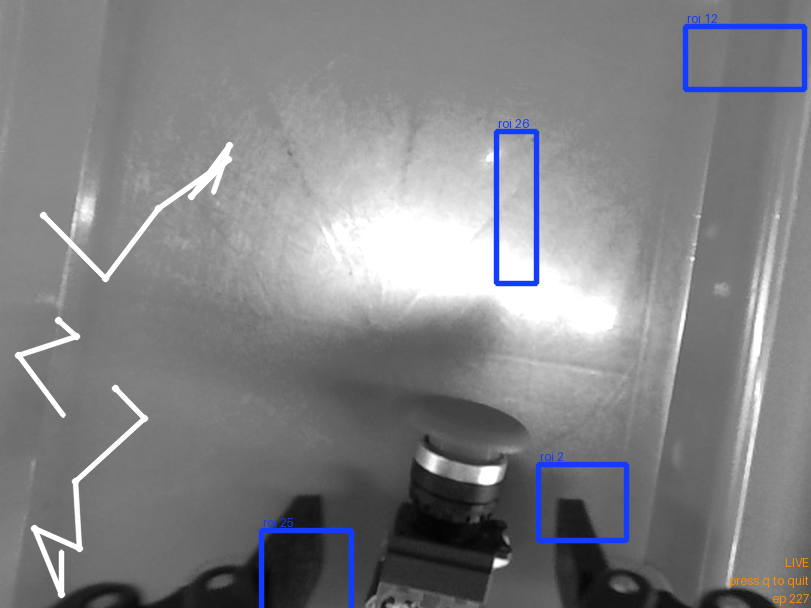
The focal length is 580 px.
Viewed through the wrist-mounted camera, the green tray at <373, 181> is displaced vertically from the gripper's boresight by 10 centimetres up.
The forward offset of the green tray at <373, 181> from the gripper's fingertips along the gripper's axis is 5 centimetres.
